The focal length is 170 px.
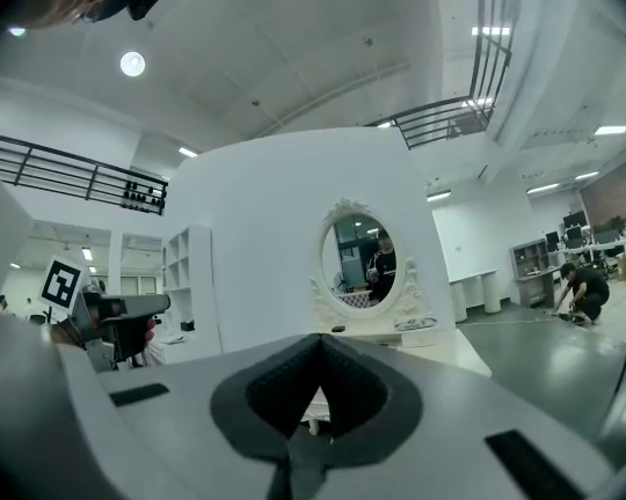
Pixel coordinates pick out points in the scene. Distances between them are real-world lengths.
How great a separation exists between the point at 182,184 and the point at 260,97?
3.03 meters

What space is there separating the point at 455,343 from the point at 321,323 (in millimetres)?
723

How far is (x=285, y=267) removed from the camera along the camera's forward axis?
124.1 cm

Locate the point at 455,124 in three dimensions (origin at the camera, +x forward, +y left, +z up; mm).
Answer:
(2001, -2322, 2103)

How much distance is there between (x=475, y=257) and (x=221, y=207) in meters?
4.16

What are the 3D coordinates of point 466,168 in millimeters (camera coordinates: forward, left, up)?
(2271, -2676, 1450)

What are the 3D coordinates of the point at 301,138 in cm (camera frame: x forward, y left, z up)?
(131.3, 9.9, 93.2)

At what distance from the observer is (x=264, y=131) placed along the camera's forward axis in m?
4.60

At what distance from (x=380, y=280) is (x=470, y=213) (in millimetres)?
3313

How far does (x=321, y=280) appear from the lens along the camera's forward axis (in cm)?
105.7

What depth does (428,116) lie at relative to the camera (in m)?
2.18

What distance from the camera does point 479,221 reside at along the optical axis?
2552 mm

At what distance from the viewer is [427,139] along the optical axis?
221.1cm

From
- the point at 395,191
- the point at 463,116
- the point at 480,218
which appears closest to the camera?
the point at 395,191

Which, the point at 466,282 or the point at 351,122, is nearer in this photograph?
the point at 466,282

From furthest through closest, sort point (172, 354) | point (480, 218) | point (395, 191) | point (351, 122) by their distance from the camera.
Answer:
point (351, 122) → point (480, 218) → point (172, 354) → point (395, 191)

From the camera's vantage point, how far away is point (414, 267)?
2.664 ft

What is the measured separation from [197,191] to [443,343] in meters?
2.96

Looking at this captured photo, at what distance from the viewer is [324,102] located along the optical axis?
12.563 feet

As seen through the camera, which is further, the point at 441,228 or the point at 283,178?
the point at 441,228

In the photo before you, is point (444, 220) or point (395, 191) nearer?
point (395, 191)

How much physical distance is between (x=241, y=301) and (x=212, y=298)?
0.46 m

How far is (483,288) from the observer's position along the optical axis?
2278 millimetres
